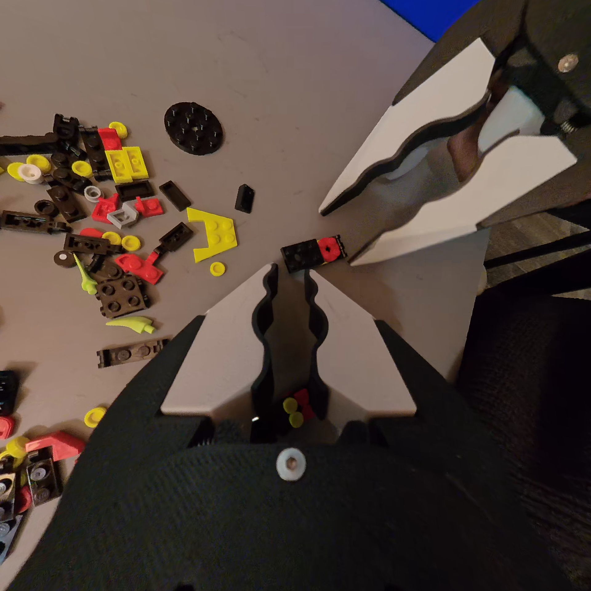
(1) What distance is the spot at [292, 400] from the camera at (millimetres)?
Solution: 135 millimetres
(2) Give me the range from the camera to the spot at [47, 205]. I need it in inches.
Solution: 4.6 inches
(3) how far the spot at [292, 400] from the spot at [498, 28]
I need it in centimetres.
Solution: 19.7 centimetres
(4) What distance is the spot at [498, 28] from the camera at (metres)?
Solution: 0.108 metres
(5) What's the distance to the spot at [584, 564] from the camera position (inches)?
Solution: 4.6 inches
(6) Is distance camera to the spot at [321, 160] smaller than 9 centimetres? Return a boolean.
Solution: false
